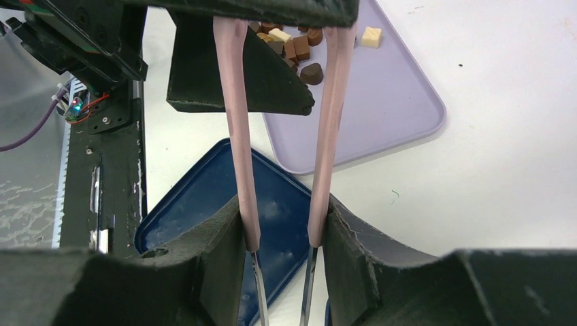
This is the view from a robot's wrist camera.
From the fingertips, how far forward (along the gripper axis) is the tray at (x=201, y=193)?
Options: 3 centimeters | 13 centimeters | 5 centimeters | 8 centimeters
13 centimeters
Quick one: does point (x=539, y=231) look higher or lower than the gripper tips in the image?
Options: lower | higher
lower
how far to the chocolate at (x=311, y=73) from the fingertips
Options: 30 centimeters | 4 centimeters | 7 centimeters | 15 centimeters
30 centimeters
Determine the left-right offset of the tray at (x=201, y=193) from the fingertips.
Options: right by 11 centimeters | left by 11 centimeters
left by 11 centimeters
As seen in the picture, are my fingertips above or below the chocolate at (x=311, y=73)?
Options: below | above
below
